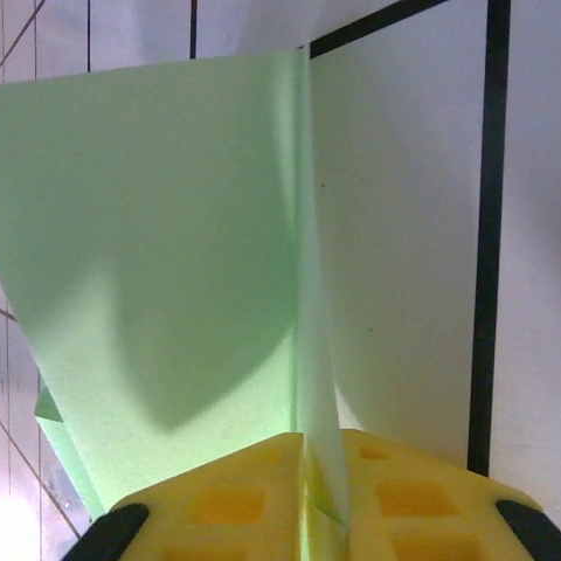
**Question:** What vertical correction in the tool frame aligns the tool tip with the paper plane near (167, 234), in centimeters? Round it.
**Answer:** 4 up

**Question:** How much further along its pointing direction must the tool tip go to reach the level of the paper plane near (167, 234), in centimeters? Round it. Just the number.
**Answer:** 3

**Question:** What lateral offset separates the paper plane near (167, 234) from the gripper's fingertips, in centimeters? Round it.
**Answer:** 3 to the left

